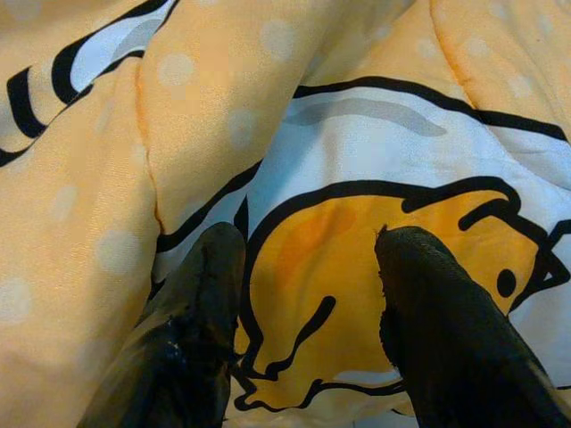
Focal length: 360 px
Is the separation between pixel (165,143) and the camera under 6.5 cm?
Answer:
No.
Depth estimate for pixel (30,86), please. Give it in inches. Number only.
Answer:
5.2
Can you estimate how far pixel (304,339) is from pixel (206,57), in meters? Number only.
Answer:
0.120
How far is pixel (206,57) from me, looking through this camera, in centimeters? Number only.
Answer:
10.3
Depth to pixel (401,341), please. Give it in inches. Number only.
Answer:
3.3
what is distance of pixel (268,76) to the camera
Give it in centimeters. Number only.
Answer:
10.8
